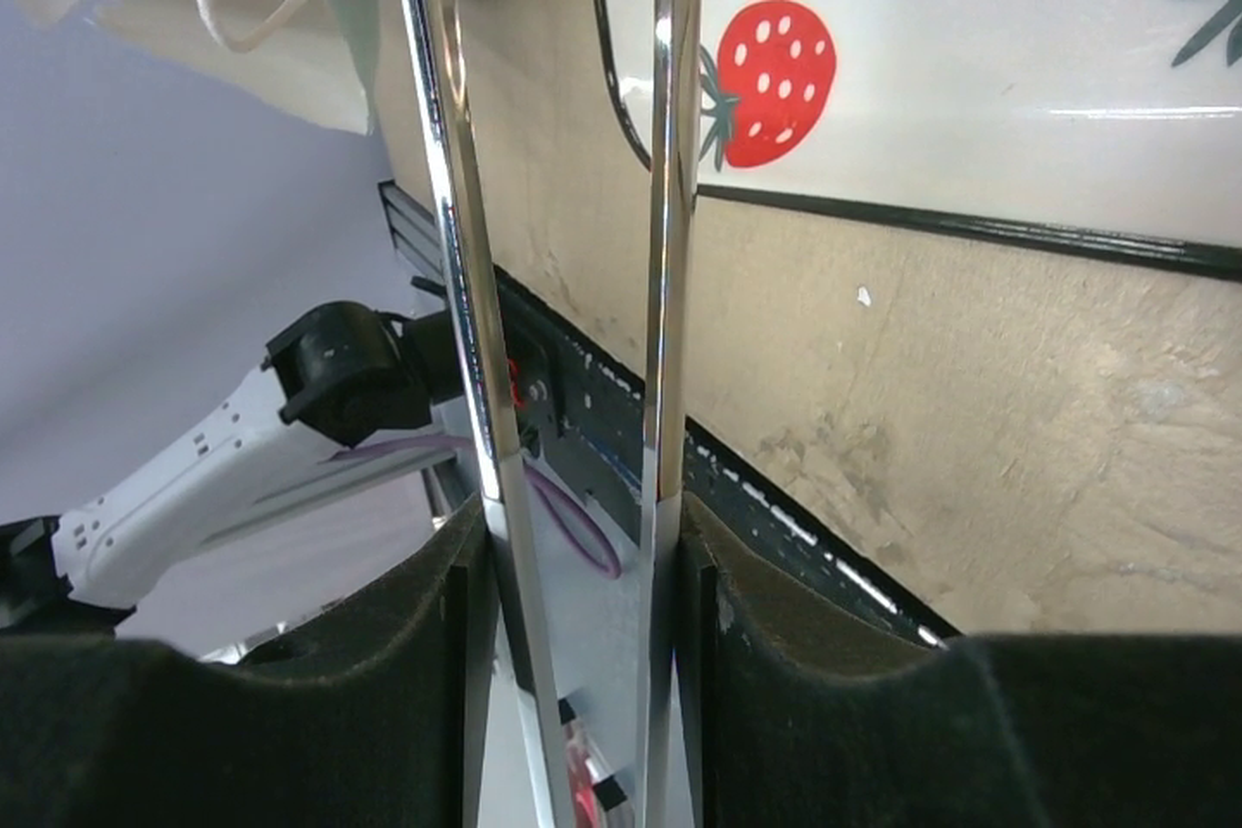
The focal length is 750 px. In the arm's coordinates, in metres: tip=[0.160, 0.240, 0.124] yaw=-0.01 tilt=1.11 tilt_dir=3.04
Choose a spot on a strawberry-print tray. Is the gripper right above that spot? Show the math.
Strawberry-print tray: pixel (1094, 116)
Spot straight below the gripper: (994, 337)
Error right in the image ≈ 0.000 m
Error up in the image ≈ 0.057 m
Image right, in the arm's axes = (cos(yaw), sin(yaw)) = (cos(-0.01), sin(-0.01)) = (1.000, -0.010)
Image up, in the arm's axes = (-sin(yaw), cos(yaw)) = (0.010, 1.000)
Move = error right · image right + error up · image up = 0.000 · (1.000, -0.010) + 0.057 · (0.010, 1.000) = (0.001, 0.057) m
Target = tip + move = (0.160, 0.240) + (0.001, 0.057) = (0.161, 0.297) m
Distance to move = √(0.001² + 0.057²) = 0.057 m
Lined up (within 0.02 m)? 0.057 ≥ 0.02, so no
